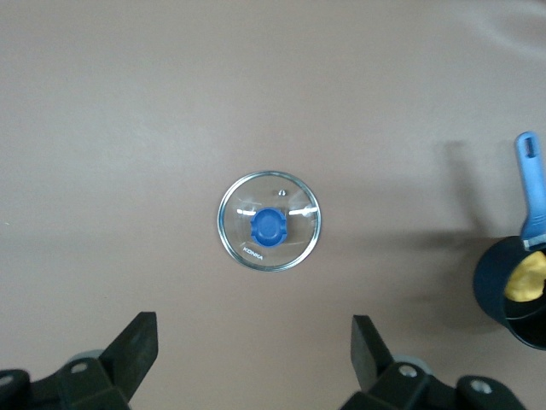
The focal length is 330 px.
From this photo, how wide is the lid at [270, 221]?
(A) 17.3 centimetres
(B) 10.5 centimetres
(A) 17.3 centimetres

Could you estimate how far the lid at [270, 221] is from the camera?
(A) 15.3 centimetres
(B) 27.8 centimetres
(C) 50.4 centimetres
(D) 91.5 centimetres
(C) 50.4 centimetres

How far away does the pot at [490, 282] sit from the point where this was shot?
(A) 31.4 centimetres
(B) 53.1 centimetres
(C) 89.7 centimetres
(B) 53.1 centimetres

